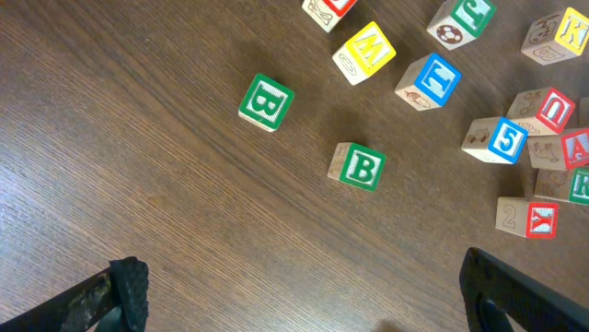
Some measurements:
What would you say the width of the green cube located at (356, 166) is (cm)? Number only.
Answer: 3.8
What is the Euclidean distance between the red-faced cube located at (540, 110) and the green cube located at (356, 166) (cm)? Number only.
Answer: 16.5
